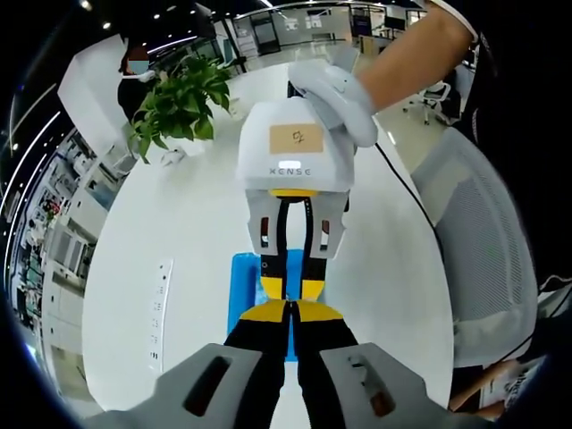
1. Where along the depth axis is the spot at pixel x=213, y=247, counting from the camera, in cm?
37.9 cm.
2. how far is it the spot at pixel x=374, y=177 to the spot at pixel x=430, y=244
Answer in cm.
19.4 cm.
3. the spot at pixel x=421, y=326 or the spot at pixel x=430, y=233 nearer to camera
The spot at pixel x=421, y=326.
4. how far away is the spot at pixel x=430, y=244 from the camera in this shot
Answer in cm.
28.7 cm.
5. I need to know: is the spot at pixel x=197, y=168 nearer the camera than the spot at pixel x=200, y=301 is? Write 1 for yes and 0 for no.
0
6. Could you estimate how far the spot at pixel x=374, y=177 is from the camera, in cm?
39.6 cm.
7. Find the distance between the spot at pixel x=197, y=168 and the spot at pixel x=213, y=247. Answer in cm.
31.7 cm.
